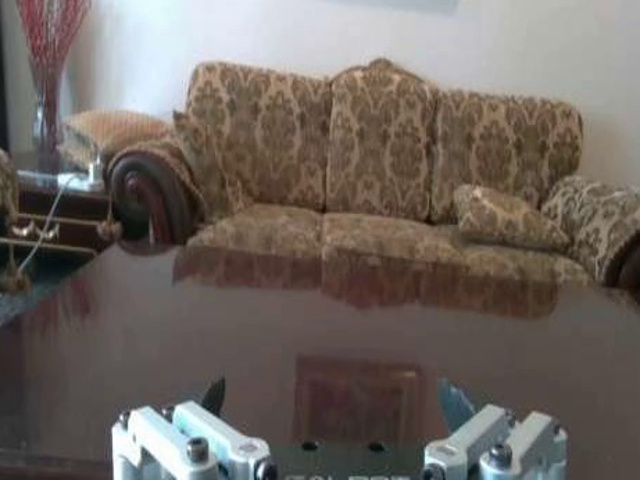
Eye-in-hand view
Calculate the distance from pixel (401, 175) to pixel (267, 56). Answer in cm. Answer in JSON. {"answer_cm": 94}
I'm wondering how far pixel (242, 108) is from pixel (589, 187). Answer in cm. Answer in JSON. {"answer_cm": 170}
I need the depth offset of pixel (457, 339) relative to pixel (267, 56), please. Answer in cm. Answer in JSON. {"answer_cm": -160}
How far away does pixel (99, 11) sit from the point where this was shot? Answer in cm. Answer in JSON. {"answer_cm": 255}
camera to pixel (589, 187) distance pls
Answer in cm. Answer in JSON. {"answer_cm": 212}
